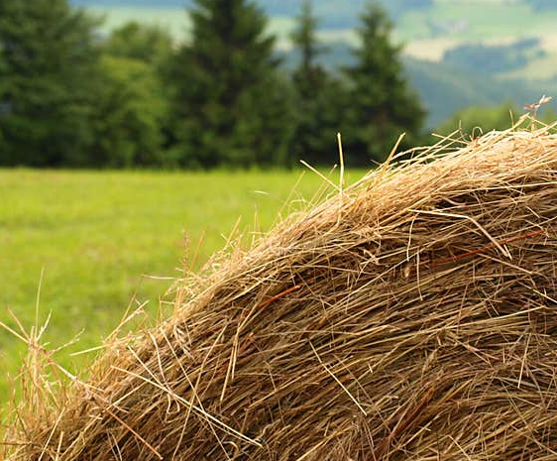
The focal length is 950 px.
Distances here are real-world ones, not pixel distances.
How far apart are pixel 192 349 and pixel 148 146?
178 feet

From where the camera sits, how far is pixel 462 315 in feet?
10.1

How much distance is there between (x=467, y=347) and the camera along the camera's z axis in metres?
3.10

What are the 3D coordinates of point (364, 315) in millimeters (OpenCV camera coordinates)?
(283, 281, 3159)

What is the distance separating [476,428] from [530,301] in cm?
47

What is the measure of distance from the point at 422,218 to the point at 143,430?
122 cm

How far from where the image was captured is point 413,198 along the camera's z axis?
10.1 feet

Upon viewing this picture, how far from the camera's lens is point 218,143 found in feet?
164

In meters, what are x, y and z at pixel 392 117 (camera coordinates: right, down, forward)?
(6.23, -6.15, 51.61)

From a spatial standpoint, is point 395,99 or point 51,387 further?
point 395,99

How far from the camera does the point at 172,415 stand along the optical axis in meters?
3.31

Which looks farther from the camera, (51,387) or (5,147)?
(5,147)

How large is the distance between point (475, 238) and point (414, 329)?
366 millimetres

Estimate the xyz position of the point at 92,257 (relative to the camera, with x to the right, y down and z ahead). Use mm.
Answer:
(-2389, 343, 12235)

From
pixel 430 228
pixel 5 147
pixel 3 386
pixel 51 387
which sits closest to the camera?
pixel 430 228

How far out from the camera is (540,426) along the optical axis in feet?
10.2

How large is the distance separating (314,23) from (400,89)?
9.96m

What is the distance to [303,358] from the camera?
321cm

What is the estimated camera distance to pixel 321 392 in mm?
3223

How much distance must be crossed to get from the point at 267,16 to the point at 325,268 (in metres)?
49.1

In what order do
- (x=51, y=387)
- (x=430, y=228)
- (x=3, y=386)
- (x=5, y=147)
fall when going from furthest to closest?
(x=5, y=147), (x=3, y=386), (x=51, y=387), (x=430, y=228)

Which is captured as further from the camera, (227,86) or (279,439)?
(227,86)

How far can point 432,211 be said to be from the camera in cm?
302
